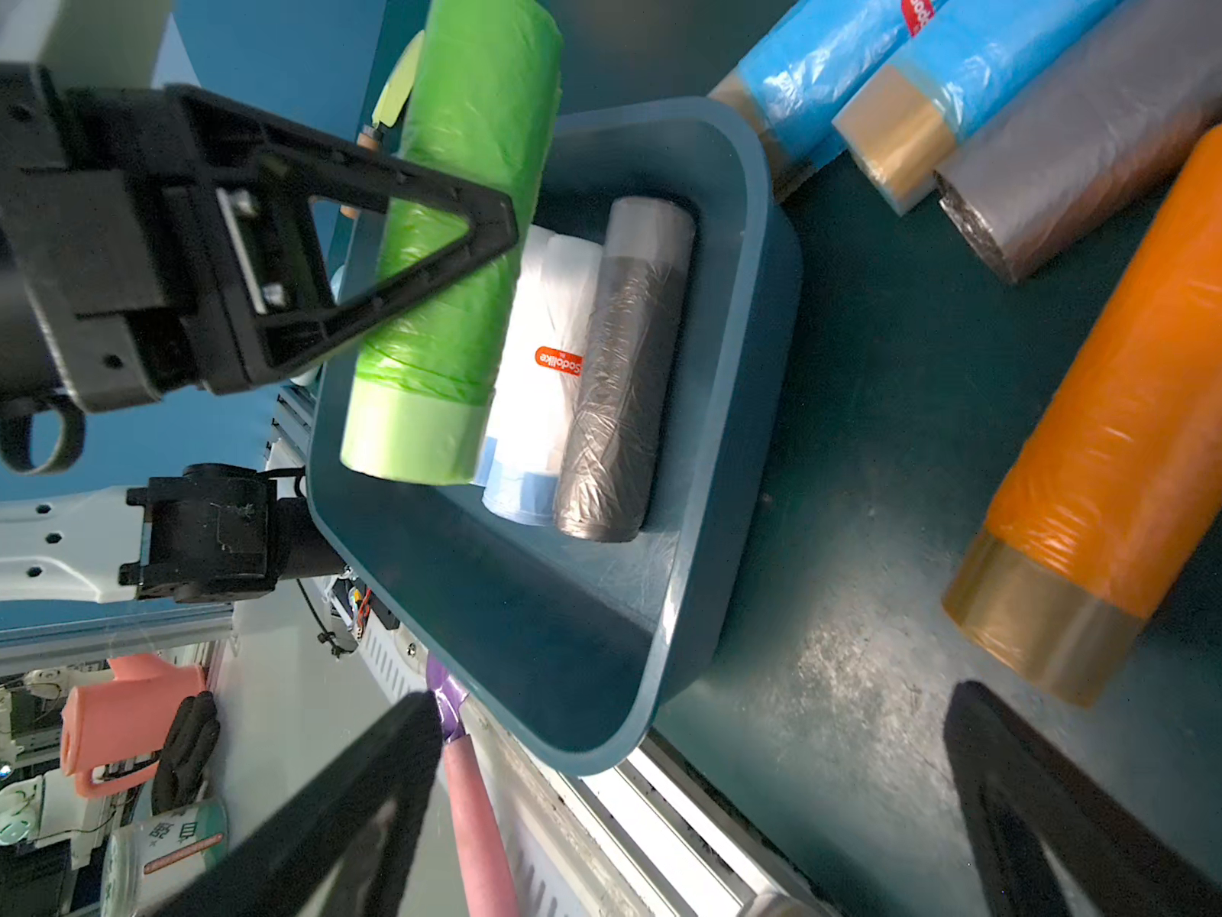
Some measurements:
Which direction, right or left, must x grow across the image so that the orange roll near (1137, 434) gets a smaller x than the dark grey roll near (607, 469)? Left
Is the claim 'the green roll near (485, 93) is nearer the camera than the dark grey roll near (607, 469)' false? No
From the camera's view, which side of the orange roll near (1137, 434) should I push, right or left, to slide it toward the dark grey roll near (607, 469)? Right
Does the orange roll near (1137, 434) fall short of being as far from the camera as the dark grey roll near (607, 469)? Yes
